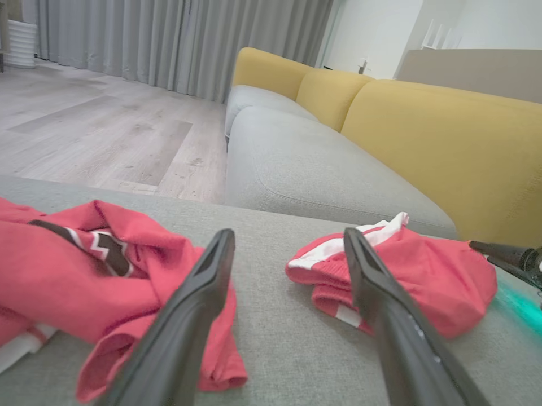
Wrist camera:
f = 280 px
How much extra distance from the camera does the wooden floor near (x=66, y=129) have compared with pixel (x=476, y=172)? Use centimeters. Leave out the unit.

72.8

Assess if the jersey near (x=10, y=265) is at a larger distance from the camera than pixel (x=235, y=179).

No.

Work out how far pixel (x=90, y=84) is from the camera's viewpoint. Use centimeters. Leave out the unit.

245.8

